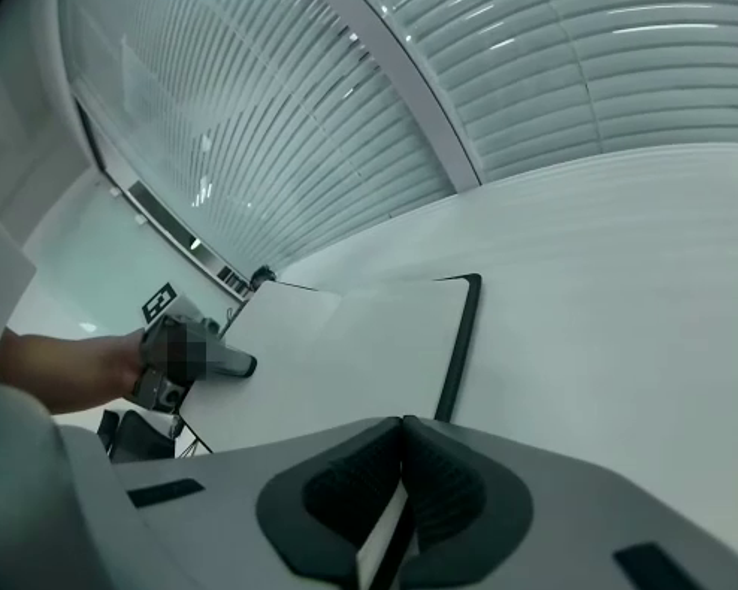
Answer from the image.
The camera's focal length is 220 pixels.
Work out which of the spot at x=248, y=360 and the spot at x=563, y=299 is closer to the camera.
It looks like the spot at x=563, y=299 is nearer.
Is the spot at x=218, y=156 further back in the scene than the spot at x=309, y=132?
Yes.
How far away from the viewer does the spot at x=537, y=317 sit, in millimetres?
It's 116 mm away.
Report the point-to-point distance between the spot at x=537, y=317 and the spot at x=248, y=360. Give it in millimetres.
About 253 mm.
